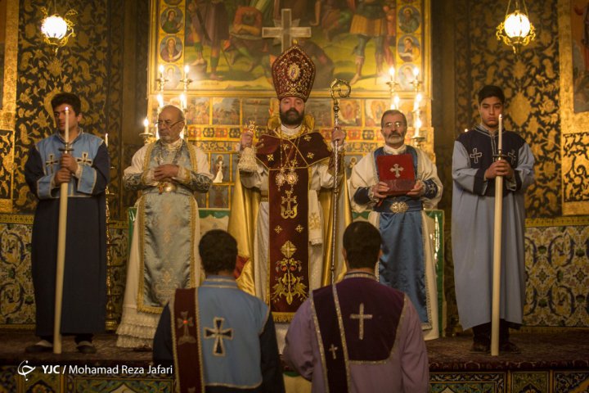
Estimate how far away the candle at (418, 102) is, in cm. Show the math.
Opposite edges: (420, 92), (414, 110)
Actual size ~ 21.3 cm
Size in the image = sqrt((420 - 414)**2 + (110 - 92)**2) = 19 px
Focal length ~ 820 px
Distance from the camera = focal length * actual size / size in the image = 820 * 21.3 / 19 = 919.3 cm
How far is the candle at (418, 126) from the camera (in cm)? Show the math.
Opposite edges: (418, 118), (415, 137)
Actual size ~ 22.3 cm
Size in the image = sqrt((418 - 415)**2 + (137 - 118)**2) = 19 px
Distance from the camera = focal length * actual size / size in the image = 820 * 22.3 / 19 = 962.4 cm
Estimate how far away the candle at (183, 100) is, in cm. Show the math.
Opposite edges: (182, 92), (184, 110)
Actual size ~ 20.1 cm
Size in the image = sqrt((184 - 182)**2 + (110 - 92)**2) = 18 px
Distance from the camera = focal length * actual size / size in the image = 820 * 20.1 / 18 = 915.7 cm
